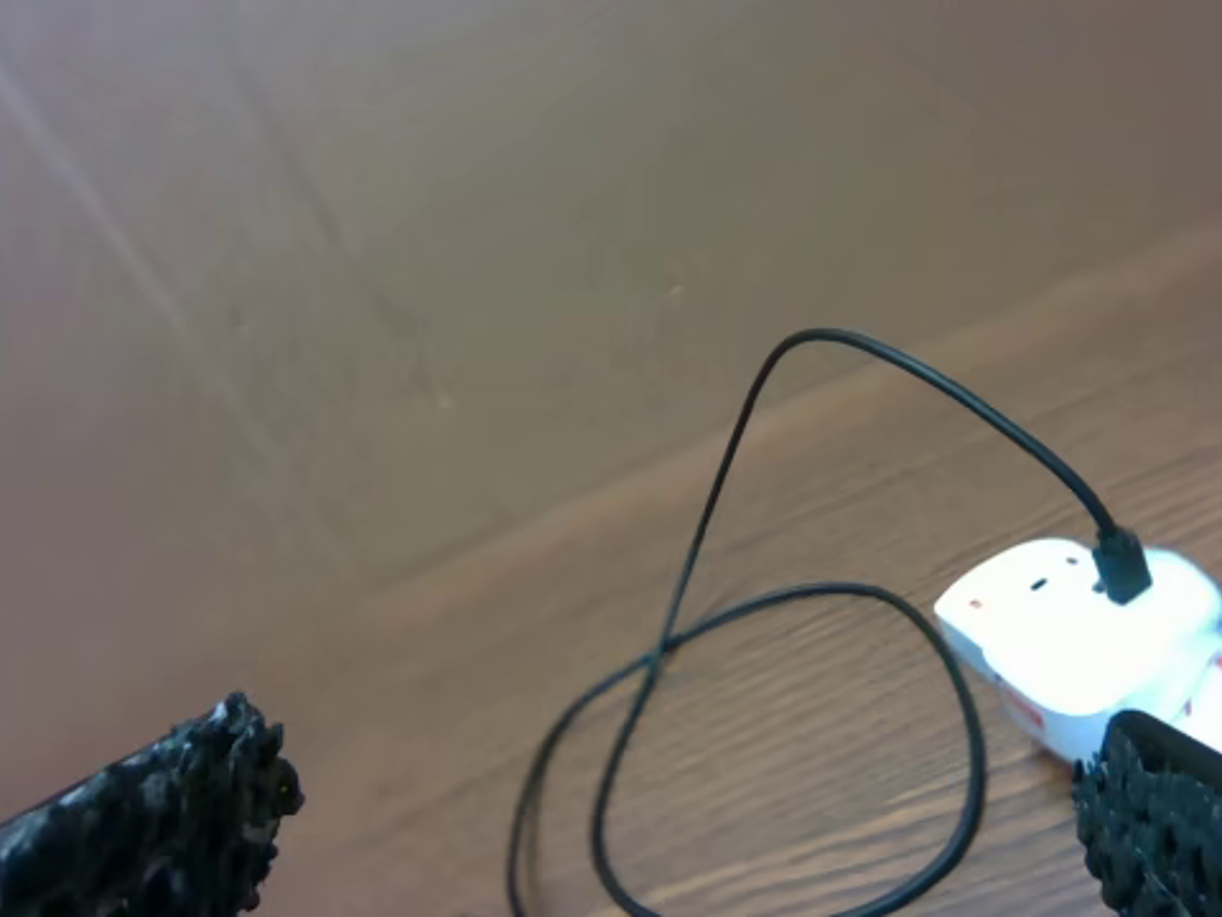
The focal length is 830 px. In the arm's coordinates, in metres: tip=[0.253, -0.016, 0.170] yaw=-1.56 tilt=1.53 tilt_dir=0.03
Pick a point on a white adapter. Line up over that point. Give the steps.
White adapter: pixel (1088, 658)
Where the gripper would land: below the picture
Offset right in the picture ≈ 0.069 m
Offset up in the picture ≈ 0.132 m
Picture right, in the arm's axes = (cos(yaw), sin(yaw)) = (cos(-1.56), sin(-1.56)) = (0.011, -1.000)
Picture up, in the arm's axes = (-sin(yaw), cos(yaw)) = (1.000, 0.011)
Move = offset right · picture right + offset up · picture up = 0.069 · (0.011, -1.000) + 0.132 · (1.000, 0.011) = (0.133, -0.068) m
Target = tip + move = (0.253, -0.016) + (0.133, -0.068) = (0.386, -0.084) m
Length of the move = √(0.133² + (-0.068)²) = 0.149 m
Already lined up (within 0.02 m)? 0.149 ≥ 0.02, so no
